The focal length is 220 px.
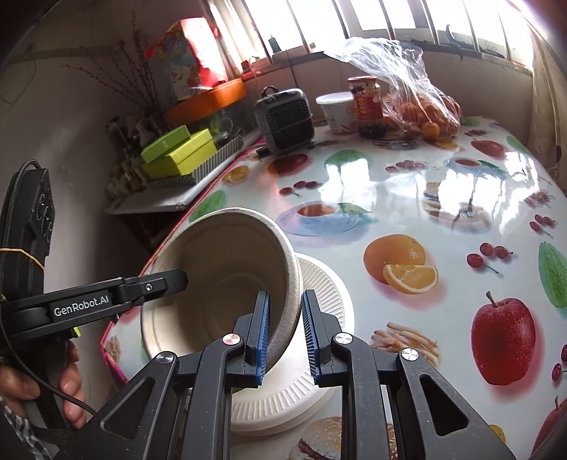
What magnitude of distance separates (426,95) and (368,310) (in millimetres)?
455

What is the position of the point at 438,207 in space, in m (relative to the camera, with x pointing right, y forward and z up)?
(0.193, 0.218, 0.041)

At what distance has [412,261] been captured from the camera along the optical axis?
0.186 metres

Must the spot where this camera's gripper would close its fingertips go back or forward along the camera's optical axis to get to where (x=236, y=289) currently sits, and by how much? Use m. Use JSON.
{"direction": "forward", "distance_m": 0.043}

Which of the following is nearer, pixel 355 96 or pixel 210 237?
pixel 210 237

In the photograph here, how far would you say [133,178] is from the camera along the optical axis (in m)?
0.747

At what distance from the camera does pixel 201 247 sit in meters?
0.172

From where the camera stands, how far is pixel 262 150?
1.579ft

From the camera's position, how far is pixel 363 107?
0.357 m

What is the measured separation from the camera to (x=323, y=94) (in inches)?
23.46

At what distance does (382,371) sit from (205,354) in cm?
6.5

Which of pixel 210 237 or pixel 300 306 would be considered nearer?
pixel 300 306

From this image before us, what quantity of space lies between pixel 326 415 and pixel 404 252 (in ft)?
0.544

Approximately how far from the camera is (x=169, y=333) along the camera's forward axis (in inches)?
5.61

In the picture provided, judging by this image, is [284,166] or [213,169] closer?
[284,166]

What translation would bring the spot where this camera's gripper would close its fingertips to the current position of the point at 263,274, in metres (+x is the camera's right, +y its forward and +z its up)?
(-0.015, 0.031, 0.011)

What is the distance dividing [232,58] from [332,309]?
880mm

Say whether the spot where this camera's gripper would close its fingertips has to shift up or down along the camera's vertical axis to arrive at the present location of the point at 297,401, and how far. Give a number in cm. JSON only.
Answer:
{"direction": "down", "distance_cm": 5.9}

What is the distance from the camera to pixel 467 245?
0.170 m

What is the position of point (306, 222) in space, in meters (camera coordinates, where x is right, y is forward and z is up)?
(0.030, 0.277, 0.024)

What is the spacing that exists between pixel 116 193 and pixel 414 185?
1.131m

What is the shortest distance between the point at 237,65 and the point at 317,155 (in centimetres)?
58.7

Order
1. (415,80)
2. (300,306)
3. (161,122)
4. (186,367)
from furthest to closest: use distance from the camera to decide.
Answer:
(161,122) > (415,80) > (300,306) > (186,367)

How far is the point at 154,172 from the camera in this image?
2.000 feet

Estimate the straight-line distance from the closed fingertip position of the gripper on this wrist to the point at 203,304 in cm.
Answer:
8.3

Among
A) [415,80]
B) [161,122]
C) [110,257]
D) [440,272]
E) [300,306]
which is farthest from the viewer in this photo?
[110,257]

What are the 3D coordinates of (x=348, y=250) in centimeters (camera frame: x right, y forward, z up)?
(6.9, 22.4, -1.0)
